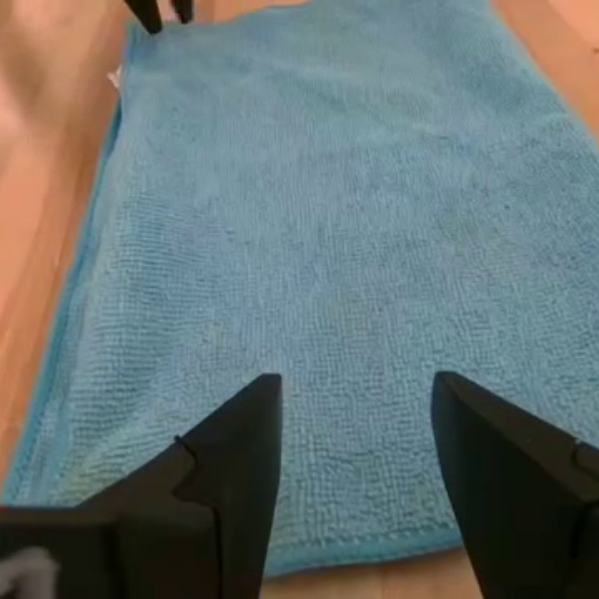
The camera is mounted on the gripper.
**Is the blue cloth at (370,225) left or right of the robot hand?**
Right.

**how far ahead of the gripper tips is the blue cloth at (370,225) along its axis
Round it.**
About 0.09 m along the axis.

